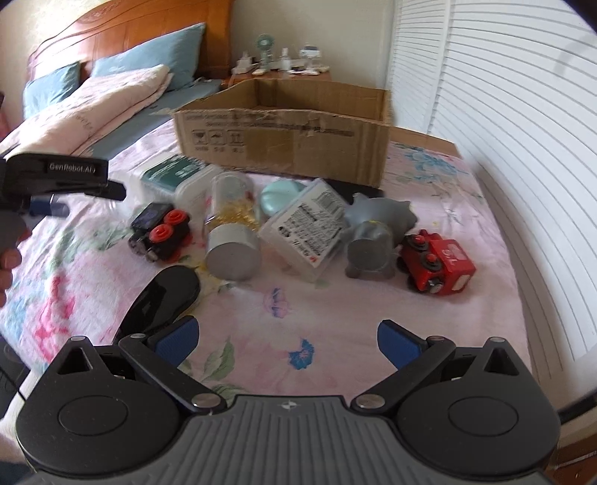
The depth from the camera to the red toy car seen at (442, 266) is 18 centimetres.
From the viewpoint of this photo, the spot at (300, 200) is 22 centimetres away.
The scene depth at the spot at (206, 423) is 5 centimetres.
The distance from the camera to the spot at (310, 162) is 29 centimetres.
